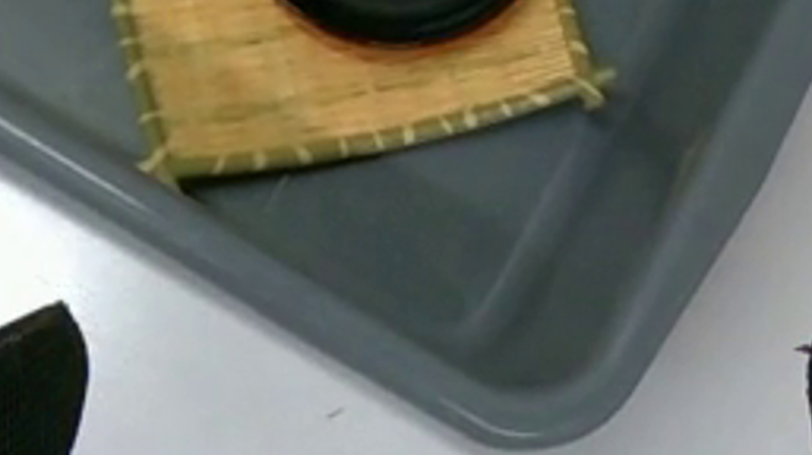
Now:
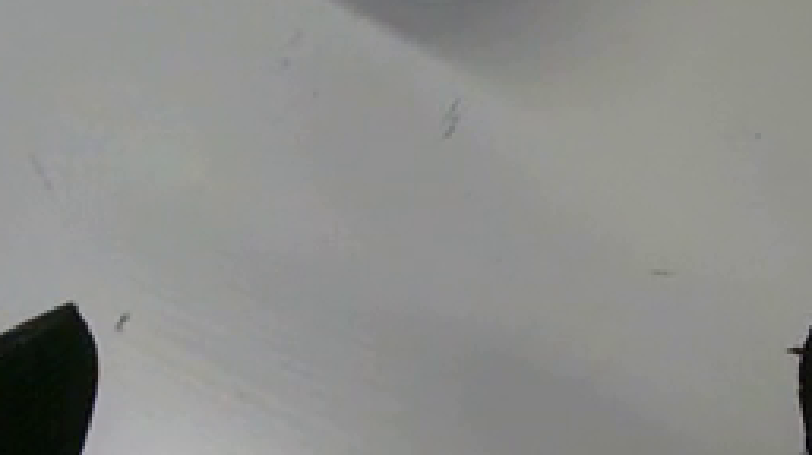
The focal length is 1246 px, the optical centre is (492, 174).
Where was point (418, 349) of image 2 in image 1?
out of view
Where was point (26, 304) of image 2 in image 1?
out of view
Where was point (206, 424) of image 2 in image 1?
out of view
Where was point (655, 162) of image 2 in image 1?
out of view
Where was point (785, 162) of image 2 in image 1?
out of view
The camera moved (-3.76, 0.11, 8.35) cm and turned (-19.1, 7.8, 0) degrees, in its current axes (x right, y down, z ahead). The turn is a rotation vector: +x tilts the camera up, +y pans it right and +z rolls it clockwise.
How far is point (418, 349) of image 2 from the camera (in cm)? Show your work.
In image 1: out of view, so can't triangulate
Estimated depth ≈ 52.4 cm
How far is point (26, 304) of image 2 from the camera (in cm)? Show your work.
In image 1: out of view, so can't triangulate
Estimated depth ≈ 46.8 cm
